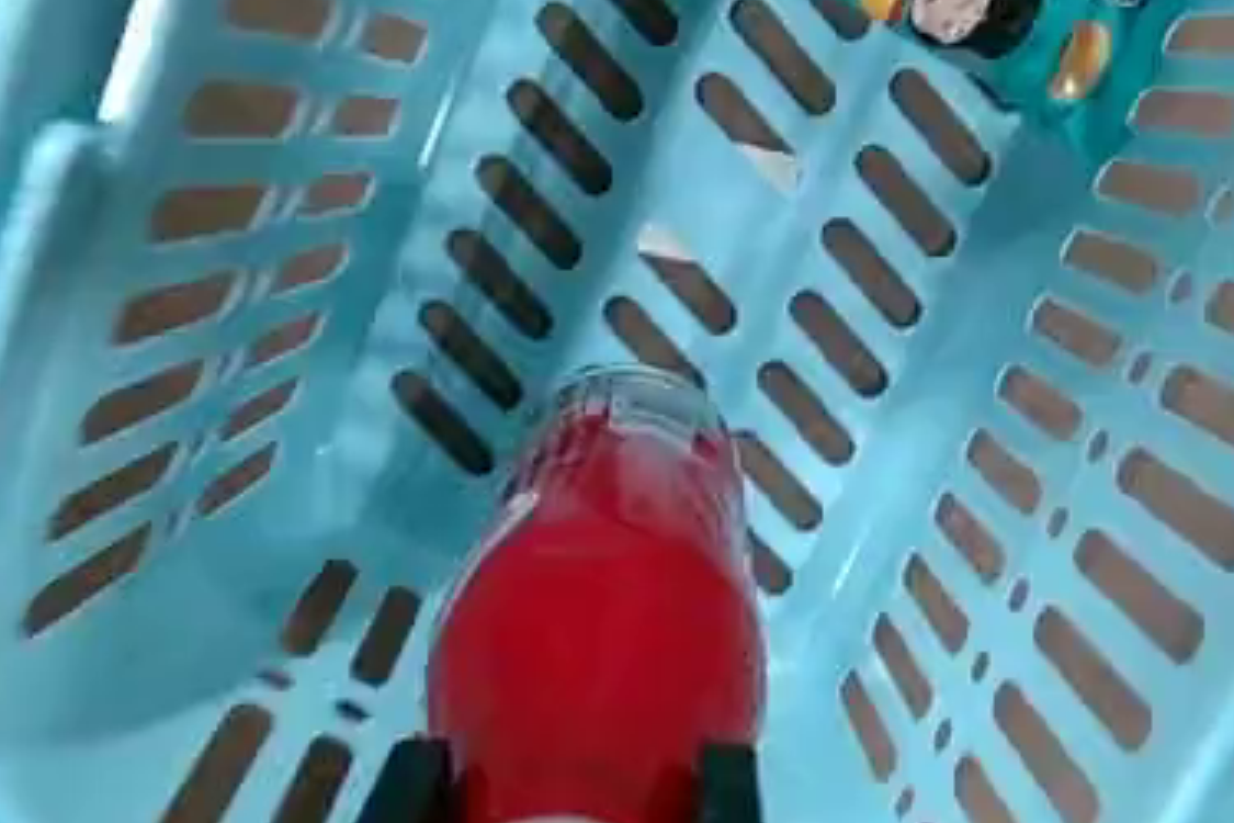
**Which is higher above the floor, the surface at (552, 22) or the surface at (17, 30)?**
It's the surface at (17, 30).

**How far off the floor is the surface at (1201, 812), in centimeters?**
It's 16.2 centimetres up.

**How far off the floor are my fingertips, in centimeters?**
The drop is 21.3 centimetres.

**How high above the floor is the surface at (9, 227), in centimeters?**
Its height is 17.5 centimetres.

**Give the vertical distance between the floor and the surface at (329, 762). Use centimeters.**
It's 10.2 centimetres up.

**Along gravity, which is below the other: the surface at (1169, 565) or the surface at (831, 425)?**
It's the surface at (831, 425).

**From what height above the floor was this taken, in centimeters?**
The camera is at 35.4 centimetres.

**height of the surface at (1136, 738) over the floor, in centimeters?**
Its height is 14.3 centimetres.

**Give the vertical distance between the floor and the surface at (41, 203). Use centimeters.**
It's 17.4 centimetres up.

